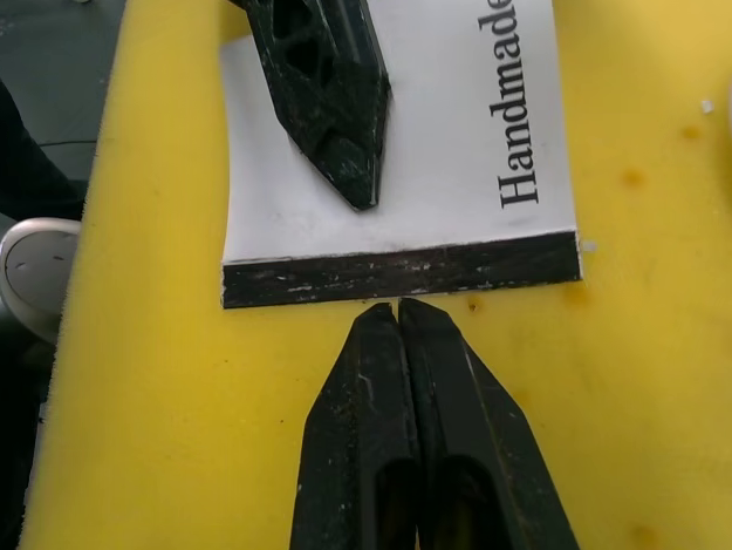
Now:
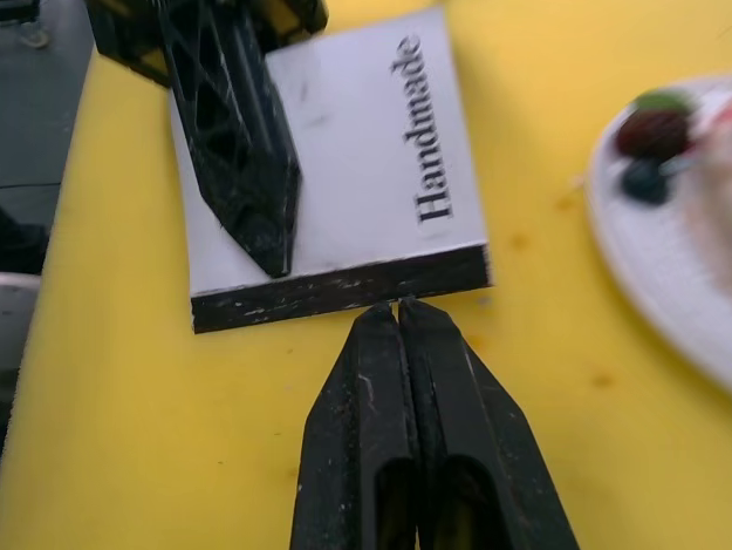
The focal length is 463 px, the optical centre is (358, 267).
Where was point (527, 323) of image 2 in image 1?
[645, 274]
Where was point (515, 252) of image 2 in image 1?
[630, 190]
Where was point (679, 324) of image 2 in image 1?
out of view
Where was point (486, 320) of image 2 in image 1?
[595, 270]
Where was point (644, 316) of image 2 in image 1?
out of view
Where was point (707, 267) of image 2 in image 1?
out of view
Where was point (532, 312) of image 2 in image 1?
[651, 262]
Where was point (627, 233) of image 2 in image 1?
out of view
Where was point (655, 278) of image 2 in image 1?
out of view
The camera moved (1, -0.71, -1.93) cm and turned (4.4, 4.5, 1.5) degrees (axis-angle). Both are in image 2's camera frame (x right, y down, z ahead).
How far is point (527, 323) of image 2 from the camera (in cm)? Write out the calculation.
Same point in image 1: (645, 274)
Lens distortion: small
Without the rotation = (645, 274) rotated by (-4.4, -4.5, -1.5) degrees = (598, 302)
Parallax in x = 598 - 527 = 71 px
Pixels from centre = 598 - 358 = 240 px
Depth = (focal length * move right - pixels from centre * move ahead) / parallax = (463 * 1 - 240 * (-1.93)) / 71 = (463 - (-463.2)) / 71 = 926.2 / 71 = 13.0 cm
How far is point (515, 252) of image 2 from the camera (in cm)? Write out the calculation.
Same point in image 1: (630, 190)
Lens distortion: small
Without the rotation = (630, 190) rotated by (-4.4, -4.5, -1.5) degrees = (579, 222)
Parallax in x = 579 - 515 = 64 px
Pixels from centre = 579 - 358 = 221 px
Depth = (focal length * move right - pixels from centre * move ahead) / parallax = (463 * 1 - 221 * (-1.93)) / 64 = (463 - (-426.53)) / 64 = 889.53 / 64 = 13.9 cm
